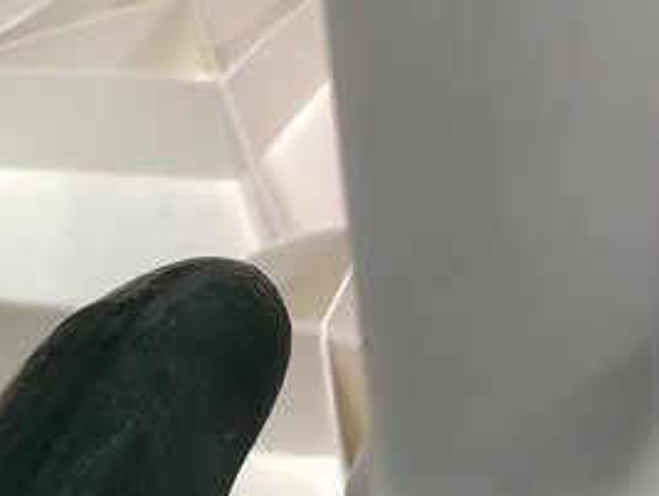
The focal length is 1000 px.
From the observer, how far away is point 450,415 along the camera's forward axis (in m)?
0.110

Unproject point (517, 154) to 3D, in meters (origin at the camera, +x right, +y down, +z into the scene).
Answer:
(0.018, -0.009, 0.094)

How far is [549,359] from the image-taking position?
0.341 ft

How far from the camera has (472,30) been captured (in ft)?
0.294

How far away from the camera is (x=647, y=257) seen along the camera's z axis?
10.4 centimetres

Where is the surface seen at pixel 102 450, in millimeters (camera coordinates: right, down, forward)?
(-15, 13, 71)

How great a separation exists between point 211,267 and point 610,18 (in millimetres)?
44

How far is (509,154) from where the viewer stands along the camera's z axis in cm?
9.4

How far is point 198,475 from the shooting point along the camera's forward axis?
0.080 meters

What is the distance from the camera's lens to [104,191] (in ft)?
1.009

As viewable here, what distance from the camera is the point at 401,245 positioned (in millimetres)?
103

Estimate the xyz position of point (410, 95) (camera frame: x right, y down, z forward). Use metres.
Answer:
(0.008, -0.015, 0.095)

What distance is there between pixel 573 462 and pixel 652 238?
0.027 m

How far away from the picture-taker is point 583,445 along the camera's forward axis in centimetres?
11.0
